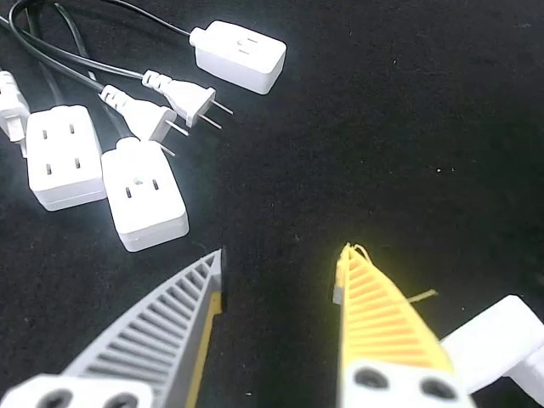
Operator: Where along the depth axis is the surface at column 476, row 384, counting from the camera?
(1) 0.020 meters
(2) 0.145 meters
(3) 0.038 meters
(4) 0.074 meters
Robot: 2
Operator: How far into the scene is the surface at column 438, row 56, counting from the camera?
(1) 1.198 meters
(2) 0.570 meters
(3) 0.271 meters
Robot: 3
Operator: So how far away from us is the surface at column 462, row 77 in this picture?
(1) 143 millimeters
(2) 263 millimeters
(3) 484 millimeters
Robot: 2
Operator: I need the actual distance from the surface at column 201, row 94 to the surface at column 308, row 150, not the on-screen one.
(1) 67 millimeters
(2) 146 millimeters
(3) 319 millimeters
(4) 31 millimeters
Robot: 1
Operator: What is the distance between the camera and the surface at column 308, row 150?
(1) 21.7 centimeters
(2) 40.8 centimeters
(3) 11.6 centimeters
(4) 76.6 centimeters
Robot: 1
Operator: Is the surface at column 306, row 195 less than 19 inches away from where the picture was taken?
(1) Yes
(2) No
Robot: 1
